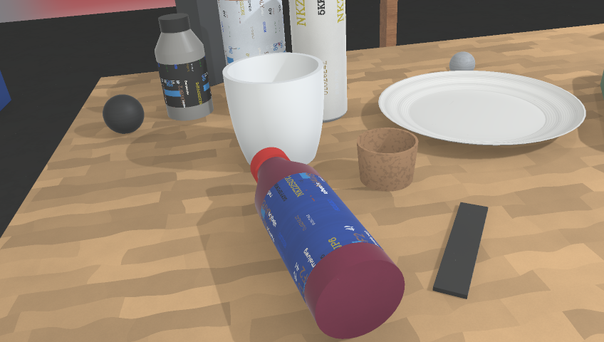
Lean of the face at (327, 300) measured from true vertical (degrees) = 0°
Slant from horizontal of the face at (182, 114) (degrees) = 90°
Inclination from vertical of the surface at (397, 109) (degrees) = 71°
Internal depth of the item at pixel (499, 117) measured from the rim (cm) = 1.2 cm
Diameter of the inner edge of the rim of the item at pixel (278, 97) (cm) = 7.5 cm
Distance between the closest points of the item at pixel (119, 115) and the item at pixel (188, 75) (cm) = 2.8 cm
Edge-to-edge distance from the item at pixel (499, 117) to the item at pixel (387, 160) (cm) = 3.6 cm
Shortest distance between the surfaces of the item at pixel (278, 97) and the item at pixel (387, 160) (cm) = 3.8 cm
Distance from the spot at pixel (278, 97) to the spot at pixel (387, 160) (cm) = 9.5 cm
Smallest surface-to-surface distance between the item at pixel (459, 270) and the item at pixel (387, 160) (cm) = 4.3 cm
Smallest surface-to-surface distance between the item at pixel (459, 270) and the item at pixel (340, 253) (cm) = 3.2 cm
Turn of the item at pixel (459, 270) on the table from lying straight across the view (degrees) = 65°
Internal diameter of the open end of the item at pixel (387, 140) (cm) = 4.3 cm
